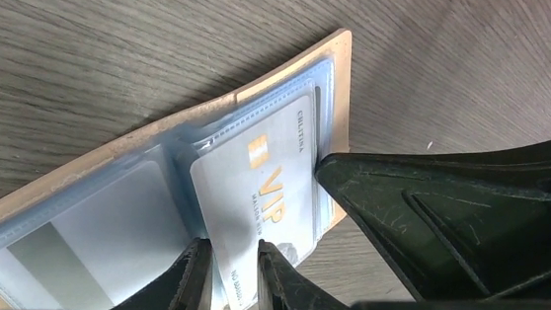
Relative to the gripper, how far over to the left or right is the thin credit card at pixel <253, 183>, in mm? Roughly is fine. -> About 8 mm to the right.
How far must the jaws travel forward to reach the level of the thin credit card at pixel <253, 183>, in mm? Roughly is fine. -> Close to 16 mm.
